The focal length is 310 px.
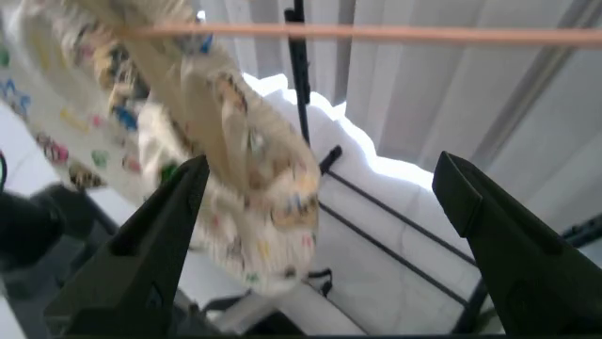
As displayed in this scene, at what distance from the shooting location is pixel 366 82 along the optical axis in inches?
45.69

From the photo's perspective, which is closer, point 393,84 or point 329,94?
point 393,84

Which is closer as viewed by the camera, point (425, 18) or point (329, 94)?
point (425, 18)

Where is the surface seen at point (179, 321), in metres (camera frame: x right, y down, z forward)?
(-0.138, 0.177, 0.348)

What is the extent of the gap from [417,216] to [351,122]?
50.6 centimetres

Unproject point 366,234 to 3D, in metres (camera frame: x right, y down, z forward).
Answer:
(0.253, 0.241, 1.125)

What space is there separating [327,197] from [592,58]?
2.797ft

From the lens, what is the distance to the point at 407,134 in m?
1.163

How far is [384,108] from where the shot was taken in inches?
46.01

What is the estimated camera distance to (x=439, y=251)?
106.3 cm

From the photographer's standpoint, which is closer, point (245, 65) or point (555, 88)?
point (555, 88)

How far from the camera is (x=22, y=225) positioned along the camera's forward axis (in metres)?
0.358

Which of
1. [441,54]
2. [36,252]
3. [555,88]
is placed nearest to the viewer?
[36,252]

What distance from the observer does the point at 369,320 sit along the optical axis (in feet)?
3.229

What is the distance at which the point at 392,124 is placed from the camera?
118.1 centimetres

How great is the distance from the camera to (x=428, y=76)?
94.0 centimetres

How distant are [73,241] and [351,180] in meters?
1.007

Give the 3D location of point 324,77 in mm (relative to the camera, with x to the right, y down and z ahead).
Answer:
(112, -395, 1310)

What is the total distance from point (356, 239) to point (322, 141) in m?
0.464

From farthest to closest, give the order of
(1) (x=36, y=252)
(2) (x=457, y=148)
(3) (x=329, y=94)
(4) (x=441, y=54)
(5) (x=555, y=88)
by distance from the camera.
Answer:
(3) (x=329, y=94) > (2) (x=457, y=148) > (4) (x=441, y=54) > (5) (x=555, y=88) > (1) (x=36, y=252)

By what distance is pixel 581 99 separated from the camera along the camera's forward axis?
0.700m

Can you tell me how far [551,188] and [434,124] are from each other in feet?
1.287

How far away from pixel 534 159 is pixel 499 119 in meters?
0.156
